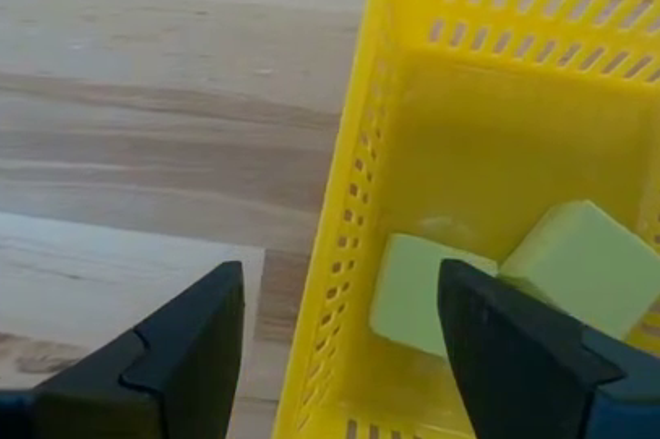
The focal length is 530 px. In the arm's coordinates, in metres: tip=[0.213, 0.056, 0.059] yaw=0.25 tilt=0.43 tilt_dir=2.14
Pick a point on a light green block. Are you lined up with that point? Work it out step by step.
Light green block: pixel (404, 311)
Going straight down, the gripper lands at: (356, 263)
Gap right in the picture ~ 0.014 m
Gap up in the picture ~ -0.013 m
Picture right, in the arm's axes = (cos(yaw), sin(yaw)) = (cos(0.25), sin(0.25)) = (0.969, 0.247)
Picture up, in the arm's axes = (-sin(yaw), cos(yaw)) = (-0.247, 0.969)
Move = gap right * picture right + gap up * picture up = 0.014 * (0.969, 0.247) + (-0.013) * (-0.247, 0.969) = (0.017, -0.009) m
Target = tip + move = (0.213, 0.056) + (0.017, -0.009) = (0.230, 0.047) m
Distance to move = sqrt(0.017**2 + (-0.009)**2) = 0.019 m
Lined up (within 0.02 m)? 0.019 < 0.02, so yes
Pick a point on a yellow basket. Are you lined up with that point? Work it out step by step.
Yellow basket: pixel (576, 72)
Going straight down, the gripper lands at: (356, 263)
Gap right in the picture ~ 0.072 m
Gap up in the picture ~ 0.063 m
Picture right, in the arm's axes = (cos(yaw), sin(yaw)) = (cos(0.25), sin(0.25)) = (0.969, 0.247)
Picture up, in the arm's axes = (-sin(yaw), cos(yaw)) = (-0.247, 0.969)
Move = gap right * picture right + gap up * picture up = 0.072 * (0.969, 0.247) + 0.063 * (-0.247, 0.969) = (0.054, 0.079) m
Target = tip + move = (0.213, 0.056) + (0.054, 0.079) = (0.267, 0.135) m
Distance to move = sqrt(0.054**2 + 0.079**2) = 0.096 m
Lined up (within 0.02 m)? 0.096 >= 0.02, so no
